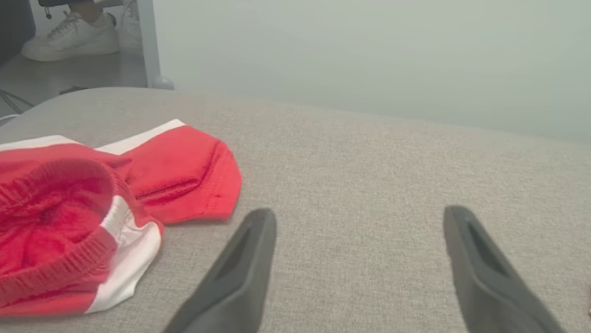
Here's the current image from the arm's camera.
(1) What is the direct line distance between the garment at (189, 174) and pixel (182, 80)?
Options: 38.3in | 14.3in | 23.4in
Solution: 23.4in
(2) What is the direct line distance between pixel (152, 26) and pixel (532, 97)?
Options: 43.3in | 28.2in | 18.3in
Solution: 28.2in
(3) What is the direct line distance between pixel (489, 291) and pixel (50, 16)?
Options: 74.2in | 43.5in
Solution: 74.2in
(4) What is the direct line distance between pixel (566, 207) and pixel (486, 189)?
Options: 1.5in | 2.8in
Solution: 2.8in
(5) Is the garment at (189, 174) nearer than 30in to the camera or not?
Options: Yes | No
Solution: Yes
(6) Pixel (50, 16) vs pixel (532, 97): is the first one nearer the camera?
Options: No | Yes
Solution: No
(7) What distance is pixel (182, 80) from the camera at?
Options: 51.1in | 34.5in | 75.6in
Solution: 34.5in
